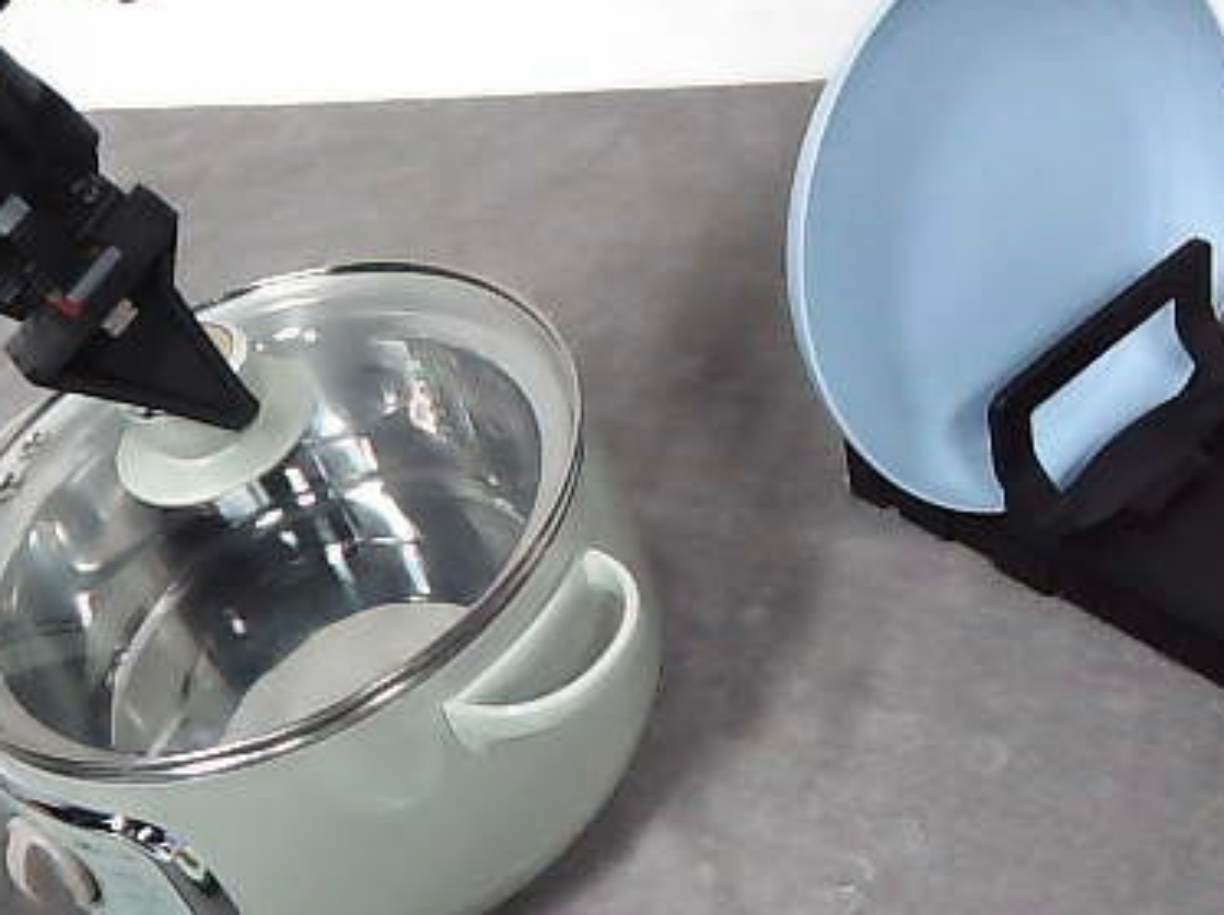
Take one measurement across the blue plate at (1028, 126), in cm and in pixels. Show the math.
Physical size ≈ 19.2 cm
Edge pixels: (813, 379), (1210, 6)
Apparent size = sqrt((1210 - 813)^2 + (379 - 6)^2) = 545 px
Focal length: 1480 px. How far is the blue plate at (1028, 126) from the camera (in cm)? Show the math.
Depth = focal length * physical size / apparent size = 1480 * 19.2 / 545 = 52.1 cm
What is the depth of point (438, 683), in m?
0.430
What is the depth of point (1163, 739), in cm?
49.0
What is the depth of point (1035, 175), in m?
0.532
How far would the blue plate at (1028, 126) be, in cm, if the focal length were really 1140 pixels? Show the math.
Depth = focal length * physical size / apparent size = 1140 * 19.2 / 545 = 40.2 cm
